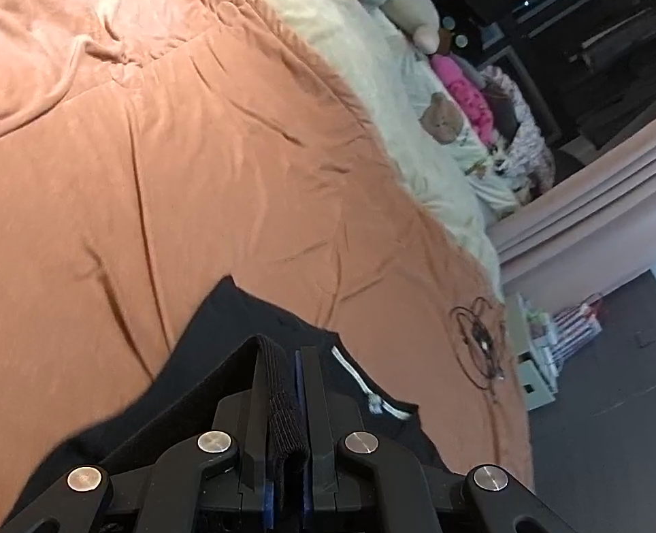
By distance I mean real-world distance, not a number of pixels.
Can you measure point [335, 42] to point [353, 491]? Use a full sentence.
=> The distance separating point [335, 42] and point [353, 491] is roughly 0.901 m.
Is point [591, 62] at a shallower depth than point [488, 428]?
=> No.
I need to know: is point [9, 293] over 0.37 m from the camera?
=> No.
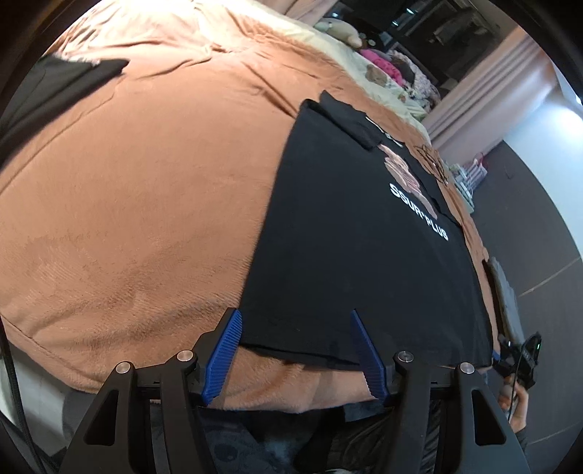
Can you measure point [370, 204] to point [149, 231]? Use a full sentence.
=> The distance separating point [370, 204] and point [149, 231] is roughly 0.243 m.
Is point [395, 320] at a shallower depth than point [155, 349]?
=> No.
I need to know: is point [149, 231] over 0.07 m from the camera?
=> Yes.
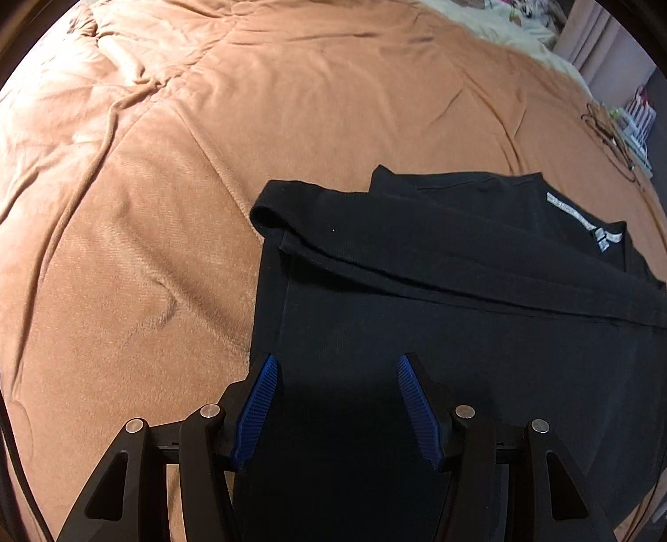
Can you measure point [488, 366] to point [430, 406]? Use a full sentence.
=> The distance separating point [488, 366] and point [430, 406] is roughly 0.074 m.
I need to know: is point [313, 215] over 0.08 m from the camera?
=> Yes.
